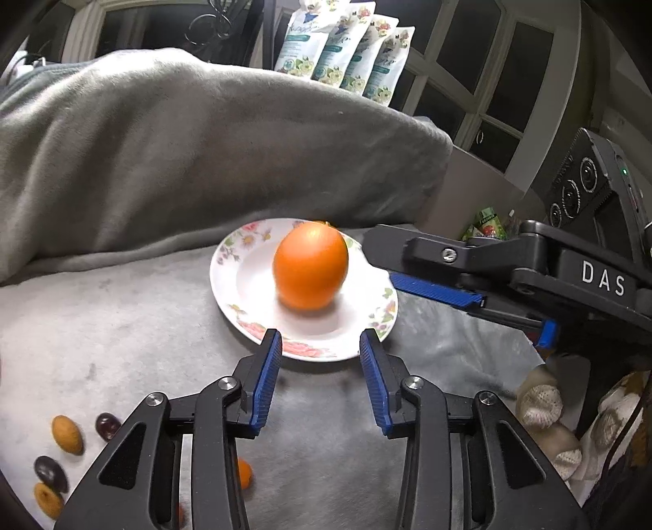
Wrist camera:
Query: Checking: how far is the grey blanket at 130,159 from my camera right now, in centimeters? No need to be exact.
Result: 16 cm
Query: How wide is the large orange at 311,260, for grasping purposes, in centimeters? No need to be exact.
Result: 6 cm
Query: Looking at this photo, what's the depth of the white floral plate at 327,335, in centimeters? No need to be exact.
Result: 21 cm
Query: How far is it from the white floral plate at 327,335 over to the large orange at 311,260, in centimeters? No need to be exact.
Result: 7 cm
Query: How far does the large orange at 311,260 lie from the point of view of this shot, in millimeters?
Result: 189 mm
